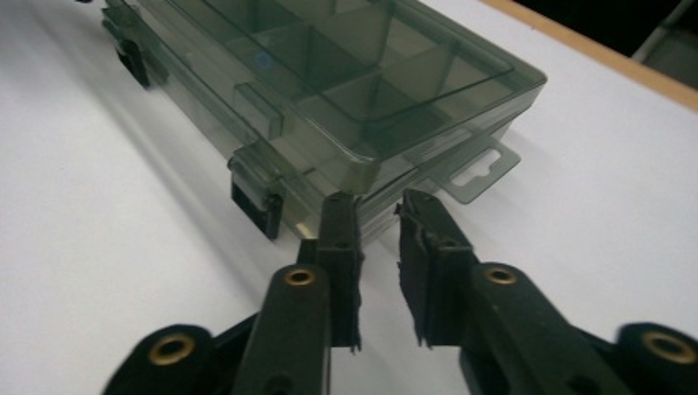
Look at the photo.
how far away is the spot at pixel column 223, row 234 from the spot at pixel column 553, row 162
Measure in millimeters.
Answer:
In the real scene, the spot at pixel column 553, row 162 and the spot at pixel column 223, row 234 are separated by 186 millimeters, point to point.
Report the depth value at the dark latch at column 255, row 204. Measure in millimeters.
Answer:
The estimated depth of the dark latch at column 255, row 204 from the camera is 133 millimeters.
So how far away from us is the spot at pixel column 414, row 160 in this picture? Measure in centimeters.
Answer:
The z-distance from the camera to the spot at pixel column 414, row 160 is 10.6 centimeters.
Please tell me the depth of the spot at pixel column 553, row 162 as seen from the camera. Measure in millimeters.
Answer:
Seen from the camera, the spot at pixel column 553, row 162 lies at a depth of 209 millimeters.
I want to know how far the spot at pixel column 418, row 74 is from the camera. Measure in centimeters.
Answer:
The z-distance from the camera to the spot at pixel column 418, row 74 is 17.3 centimeters.
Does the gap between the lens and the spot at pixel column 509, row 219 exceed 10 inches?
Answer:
no
